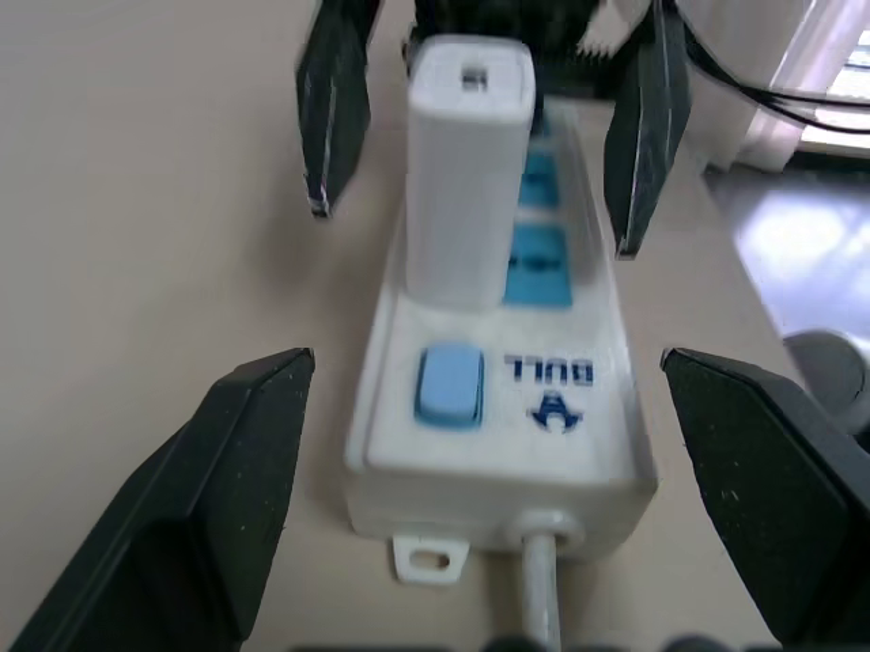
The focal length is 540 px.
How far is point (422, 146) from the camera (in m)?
0.092
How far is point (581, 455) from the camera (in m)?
0.095
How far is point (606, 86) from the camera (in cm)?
14.8
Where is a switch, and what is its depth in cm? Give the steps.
Pixel: (449, 385)
Edges: (417, 382), (481, 386)
Span in the image = √((481 − 417)² + (386 − 382)²) = 64 px
True span ≈ 1.2 cm
Depth = focal length × true span ÷ span in the image = 540 × 1.2 ÷ 64 = 10.1 cm
